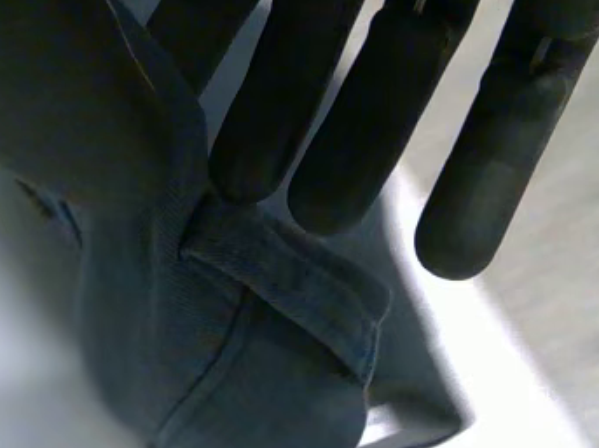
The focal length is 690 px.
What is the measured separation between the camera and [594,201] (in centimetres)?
63.1

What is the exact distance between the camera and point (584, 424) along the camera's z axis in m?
0.623

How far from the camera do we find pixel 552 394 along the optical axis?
0.640 metres

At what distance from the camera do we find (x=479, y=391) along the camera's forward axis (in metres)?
0.520

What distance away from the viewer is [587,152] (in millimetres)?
638

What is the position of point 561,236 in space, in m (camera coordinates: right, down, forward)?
(0.237, 0.012, 0.645)

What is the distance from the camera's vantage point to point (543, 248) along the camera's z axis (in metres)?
0.654

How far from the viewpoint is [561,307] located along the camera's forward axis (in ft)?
2.104

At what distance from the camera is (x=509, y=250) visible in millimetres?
670

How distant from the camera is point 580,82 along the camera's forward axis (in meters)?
0.643
